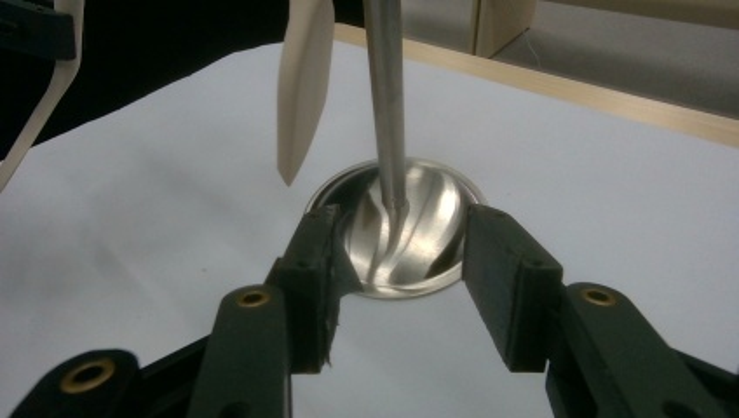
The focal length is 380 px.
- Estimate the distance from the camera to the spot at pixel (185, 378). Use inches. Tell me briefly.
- Approximately 2.5 inches.
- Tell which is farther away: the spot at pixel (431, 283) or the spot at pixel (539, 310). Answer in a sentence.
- The spot at pixel (431, 283) is further.
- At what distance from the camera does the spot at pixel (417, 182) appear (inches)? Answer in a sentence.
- The depth is 12.8 inches.
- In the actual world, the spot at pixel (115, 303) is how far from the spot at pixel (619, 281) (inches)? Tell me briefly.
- Looks like 13.9 inches.
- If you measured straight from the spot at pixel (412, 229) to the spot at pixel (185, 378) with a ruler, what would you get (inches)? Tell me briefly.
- Best guess: 9.4 inches.
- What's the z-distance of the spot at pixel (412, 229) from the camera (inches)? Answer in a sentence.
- That's 11.5 inches.
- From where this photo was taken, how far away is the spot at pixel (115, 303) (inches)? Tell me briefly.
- Maybe 10.7 inches.
